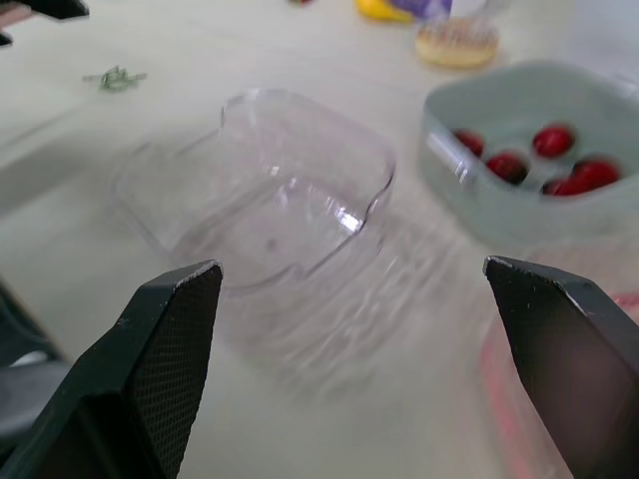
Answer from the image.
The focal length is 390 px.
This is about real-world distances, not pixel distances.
The direct distance between the spot at 184,250 and the spot at 339,228 works out to one hundred eighteen millimetres.
The depth of the stem at 115,76 is four hundred seventy-four millimetres.
With the spot at 434,207 set to zero depth, the spot at 128,96 sits at one hundred thirty-eight millimetres.
The z-distance from the camera to the spot at 514,178 is three hundred four millimetres.
The photo places the spot at 184,250 at a depth of two hundred ninety-four millimetres.
The z-distance from the camera to the spot at 339,228 is three hundred millimetres.
The spot at 397,336 has a depth from the camera of two hundred forty-two millimetres.
